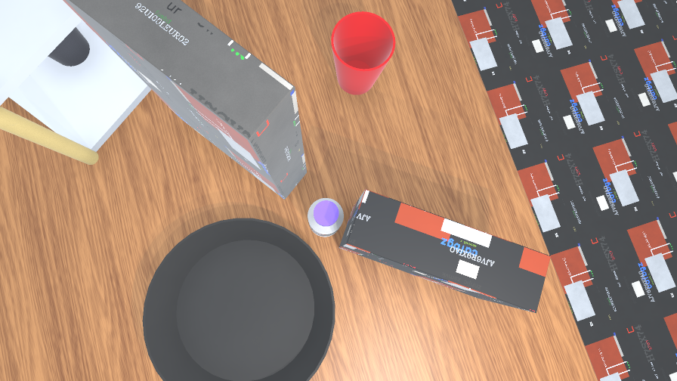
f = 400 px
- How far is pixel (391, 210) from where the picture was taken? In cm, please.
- approx. 42.3 cm
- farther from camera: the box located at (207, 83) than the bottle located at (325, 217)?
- no
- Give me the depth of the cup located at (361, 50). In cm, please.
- approx. 58.9 cm
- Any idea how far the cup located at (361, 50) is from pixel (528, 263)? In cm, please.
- approx. 36.8 cm
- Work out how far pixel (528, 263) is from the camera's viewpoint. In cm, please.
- approx. 42.1 cm
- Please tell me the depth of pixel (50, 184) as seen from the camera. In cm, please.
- approx. 56.4 cm
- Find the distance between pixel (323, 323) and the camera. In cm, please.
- approx. 52.4 cm
